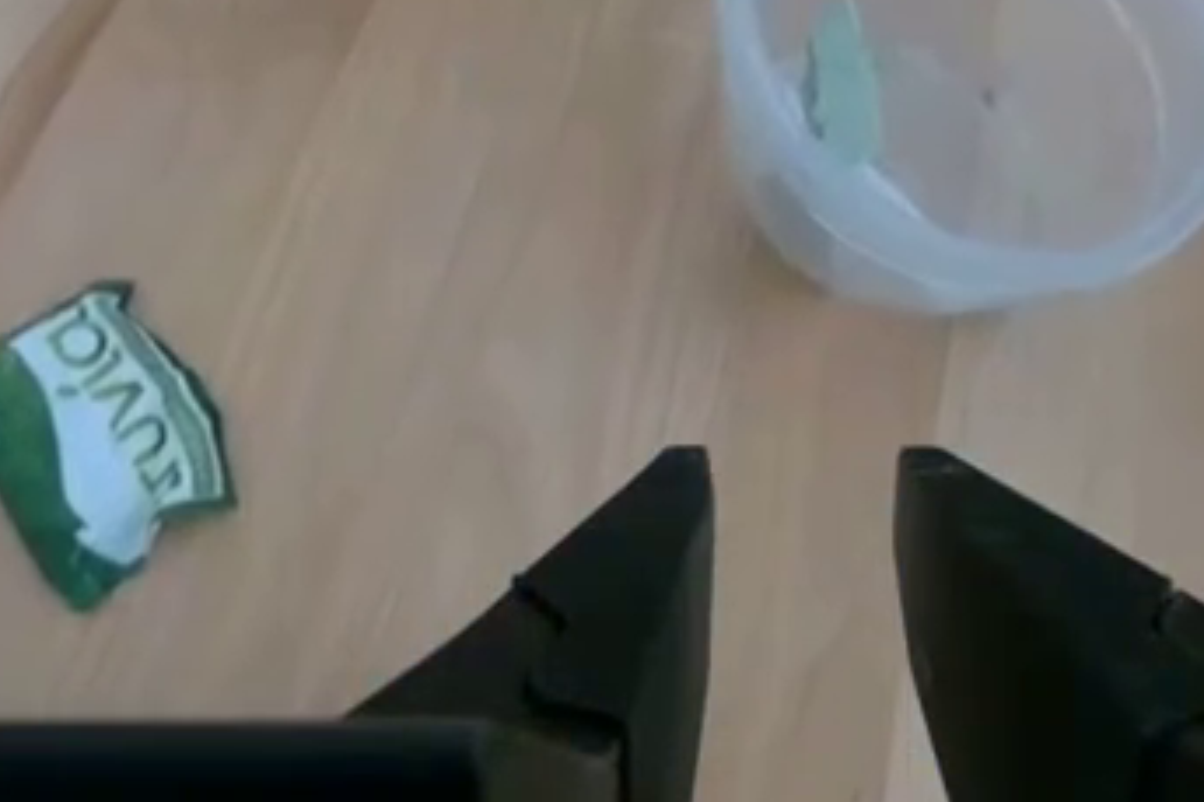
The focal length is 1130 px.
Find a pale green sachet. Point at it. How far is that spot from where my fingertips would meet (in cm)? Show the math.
Where the fingertips would meet: at (801, 491), depth ≈ 10.9 cm
Pale green sachet: at (89, 418), depth ≈ 19.3 cm
Forward = object depth - fingertip depth = 19.3 - 10.9 = 8.4 cm
Right of the fingertips ≈ -11.4 cm
Down from the fingertips ≈ 0.2 cm
Total distance = √(forward² + right² + down²) = √(8.4² + (-11.4)² + 0.2²) = 14.2 cm
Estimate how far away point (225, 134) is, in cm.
22.4
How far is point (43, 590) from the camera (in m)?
0.19
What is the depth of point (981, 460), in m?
0.23
